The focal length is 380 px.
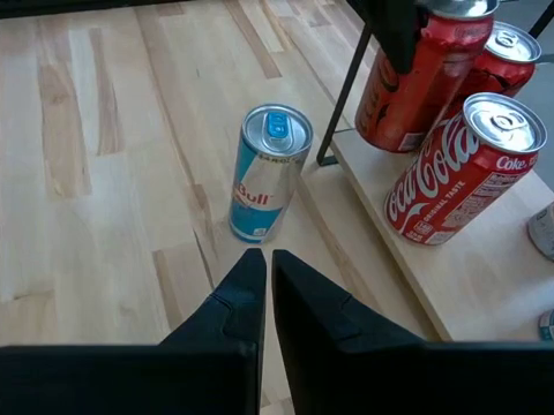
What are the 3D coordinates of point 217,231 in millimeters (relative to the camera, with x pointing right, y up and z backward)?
(-59, -23, -366)

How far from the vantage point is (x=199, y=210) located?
37.5cm

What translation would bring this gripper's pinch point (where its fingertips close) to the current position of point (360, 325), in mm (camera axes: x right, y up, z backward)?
(15, -3, 45)

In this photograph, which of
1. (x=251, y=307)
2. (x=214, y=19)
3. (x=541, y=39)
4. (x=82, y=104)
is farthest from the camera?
(x=541, y=39)

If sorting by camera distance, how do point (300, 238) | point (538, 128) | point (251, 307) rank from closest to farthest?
point (251, 307) < point (538, 128) < point (300, 238)

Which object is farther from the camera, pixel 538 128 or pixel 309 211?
pixel 309 211

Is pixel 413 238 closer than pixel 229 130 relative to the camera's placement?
Yes

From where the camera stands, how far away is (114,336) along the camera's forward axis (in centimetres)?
29.7

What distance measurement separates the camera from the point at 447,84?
270 millimetres

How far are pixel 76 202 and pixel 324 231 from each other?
25.1cm

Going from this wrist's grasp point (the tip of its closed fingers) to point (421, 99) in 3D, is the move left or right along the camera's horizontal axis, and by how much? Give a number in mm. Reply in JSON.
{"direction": "right", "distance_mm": 104}

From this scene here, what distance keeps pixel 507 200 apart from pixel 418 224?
13.6 centimetres

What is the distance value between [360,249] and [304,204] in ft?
0.240

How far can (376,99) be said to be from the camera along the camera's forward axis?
30.1cm

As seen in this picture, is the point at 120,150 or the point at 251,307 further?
the point at 120,150

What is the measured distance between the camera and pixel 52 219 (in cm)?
34.0

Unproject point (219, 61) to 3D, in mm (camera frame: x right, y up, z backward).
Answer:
(-79, 201, -507)

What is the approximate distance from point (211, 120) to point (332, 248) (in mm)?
208

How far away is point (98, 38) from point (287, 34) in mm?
275

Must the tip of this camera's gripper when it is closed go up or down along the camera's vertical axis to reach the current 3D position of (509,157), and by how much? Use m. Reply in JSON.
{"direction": "up", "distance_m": 0.049}

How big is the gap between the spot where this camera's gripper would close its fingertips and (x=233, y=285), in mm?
31

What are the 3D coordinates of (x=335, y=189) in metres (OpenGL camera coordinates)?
(0.062, 0.020, -0.420)

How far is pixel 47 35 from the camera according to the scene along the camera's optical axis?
18.88 inches

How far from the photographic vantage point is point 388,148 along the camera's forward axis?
32.2cm

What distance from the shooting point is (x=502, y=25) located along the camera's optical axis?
32.8 centimetres

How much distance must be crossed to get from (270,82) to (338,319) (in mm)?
472

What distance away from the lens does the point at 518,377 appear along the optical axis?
3.7cm
